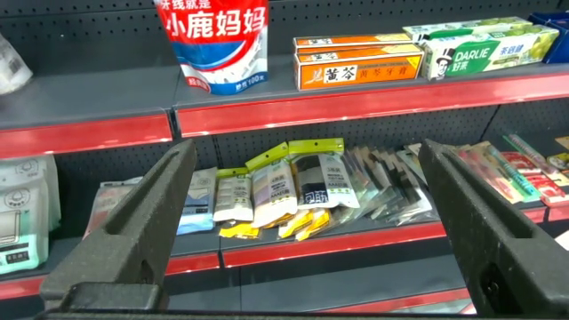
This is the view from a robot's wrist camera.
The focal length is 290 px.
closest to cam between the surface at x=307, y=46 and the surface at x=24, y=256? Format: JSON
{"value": "surface at x=307, y=46"}
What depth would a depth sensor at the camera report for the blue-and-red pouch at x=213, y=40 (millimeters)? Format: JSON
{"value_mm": 390}
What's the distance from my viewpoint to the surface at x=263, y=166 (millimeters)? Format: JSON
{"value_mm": 820}
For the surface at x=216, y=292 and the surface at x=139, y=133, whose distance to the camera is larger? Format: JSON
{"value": "surface at x=216, y=292"}
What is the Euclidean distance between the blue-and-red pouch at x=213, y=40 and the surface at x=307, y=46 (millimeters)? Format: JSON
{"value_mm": 141}
